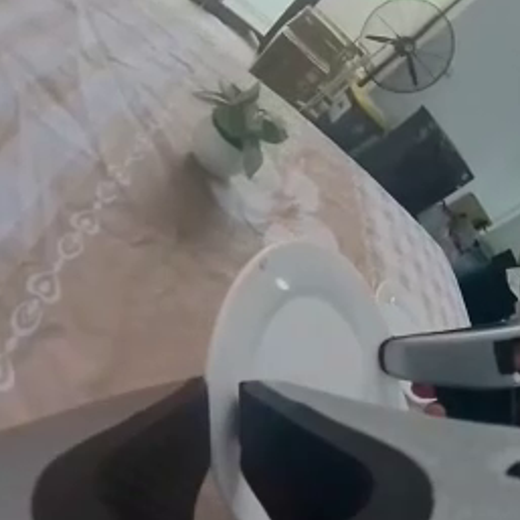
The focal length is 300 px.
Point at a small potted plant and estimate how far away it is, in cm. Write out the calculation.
Pixel: (229, 142)
Endpoints: (195, 131), (286, 131)
Span in pixels = 286 - 195 = 91 px
True span ~ 7.7 cm
Distance = focal length * true span / span in pixels = 300 * 7.7 / 91 = 25.4 cm
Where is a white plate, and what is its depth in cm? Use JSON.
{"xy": [300, 318], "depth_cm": 14.6}
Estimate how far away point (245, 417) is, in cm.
10.0
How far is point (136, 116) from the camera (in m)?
0.26
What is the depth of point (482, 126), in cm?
228.8
